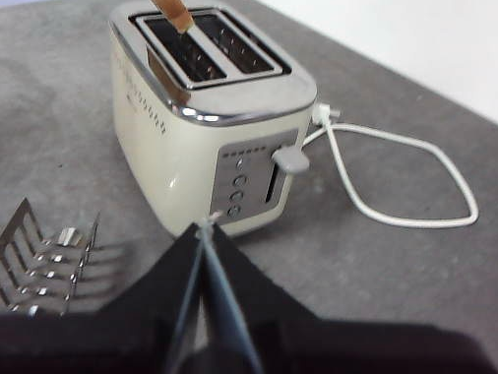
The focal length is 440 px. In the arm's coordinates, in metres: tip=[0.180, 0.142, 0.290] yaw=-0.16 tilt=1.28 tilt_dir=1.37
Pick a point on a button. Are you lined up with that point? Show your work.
Button: at (291, 158)
Spot straight below the gripper: below the picture
Gap right in the picture ≈ 0.091 m
Gap up in the picture ≈ 0.215 m
Picture right, in the arm's axes = (cos(yaw), sin(yaw)) = (cos(-0.16), sin(-0.16)) = (0.987, -0.159)
Picture up, in the arm's axes = (-sin(yaw), cos(yaw)) = (0.159, 0.987)
Move = gap right × picture right + gap up × picture up = 0.091 × (0.987, -0.159) + 0.215 × (0.159, 0.987) = (0.124, 0.198) m
Target = tip + move = (0.180, 0.142) + (0.124, 0.198) = (0.304, 0.340) m
Length of the move = √(0.124² + 0.198²) = 0.234 m
Lined up (within 0.02 m)? 0.234 ≥ 0.02, so no
